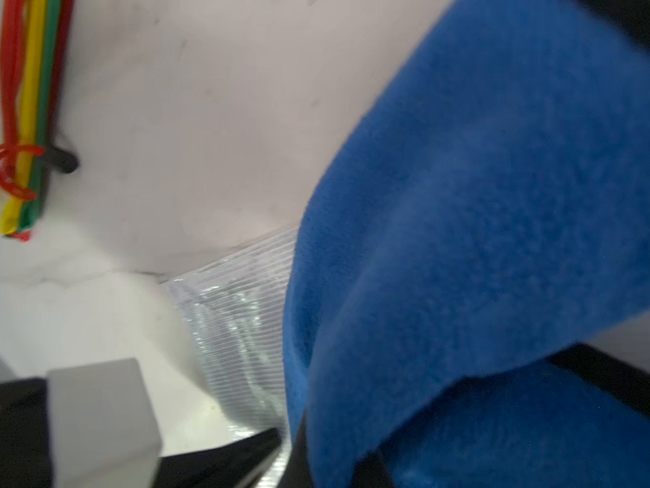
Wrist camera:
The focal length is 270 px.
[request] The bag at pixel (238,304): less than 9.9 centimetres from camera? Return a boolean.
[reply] false
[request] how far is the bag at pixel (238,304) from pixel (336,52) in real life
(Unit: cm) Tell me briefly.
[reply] They're about 12.3 centimetres apart.
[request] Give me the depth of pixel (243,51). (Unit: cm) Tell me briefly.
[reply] Around 11.7 centimetres.
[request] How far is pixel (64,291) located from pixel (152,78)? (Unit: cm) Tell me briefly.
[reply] Around 20.8 centimetres, point to point.
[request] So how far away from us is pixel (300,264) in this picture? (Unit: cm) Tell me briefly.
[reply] 11.7 centimetres.
